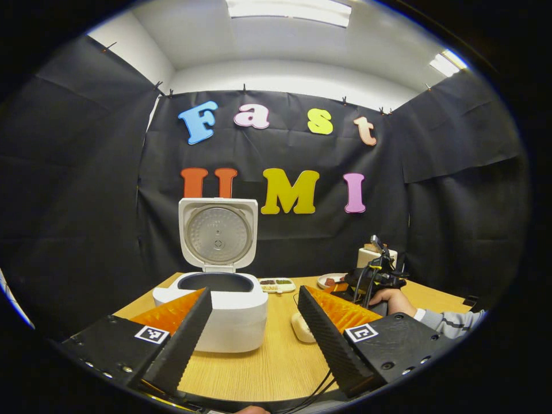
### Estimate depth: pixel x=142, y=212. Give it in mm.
772 mm

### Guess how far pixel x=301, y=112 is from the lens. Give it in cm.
101.2 cm

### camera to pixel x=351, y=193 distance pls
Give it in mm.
1034 mm

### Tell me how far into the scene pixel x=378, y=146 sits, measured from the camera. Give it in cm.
104.9 cm

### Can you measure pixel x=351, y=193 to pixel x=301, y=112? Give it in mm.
642 mm

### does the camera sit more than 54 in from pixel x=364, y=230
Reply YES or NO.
NO

